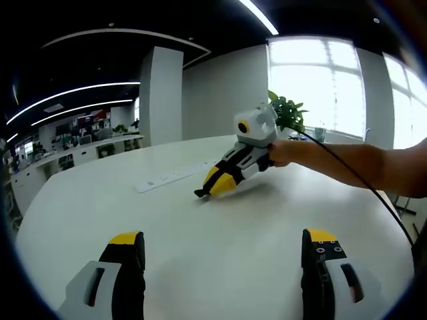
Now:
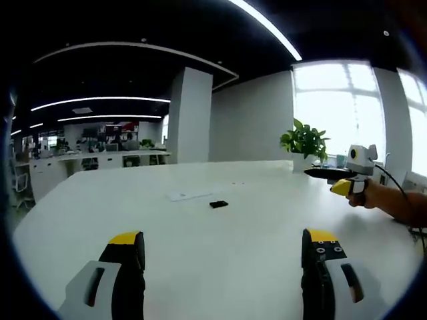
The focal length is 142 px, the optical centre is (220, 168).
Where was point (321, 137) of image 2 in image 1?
[298, 109]
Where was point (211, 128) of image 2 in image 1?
[184, 105]
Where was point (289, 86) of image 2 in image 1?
[264, 60]
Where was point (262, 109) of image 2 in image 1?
[235, 83]
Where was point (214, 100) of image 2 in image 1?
[185, 77]
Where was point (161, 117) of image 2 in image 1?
[133, 100]
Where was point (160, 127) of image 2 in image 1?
[132, 110]
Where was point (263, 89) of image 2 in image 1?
[236, 63]
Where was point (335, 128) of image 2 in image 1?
[313, 101]
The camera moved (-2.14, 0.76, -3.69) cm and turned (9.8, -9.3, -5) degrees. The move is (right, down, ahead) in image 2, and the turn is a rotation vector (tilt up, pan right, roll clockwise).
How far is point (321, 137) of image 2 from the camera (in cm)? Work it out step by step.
Match in image 1: (298, 109)
Lens distortion: too large to triangulate
Depth by eye ~ 78.5 cm
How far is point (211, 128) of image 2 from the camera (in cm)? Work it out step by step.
Match in image 1: (184, 105)
Lens distortion: too large to triangulate
Depth by eye ~ 390.9 cm
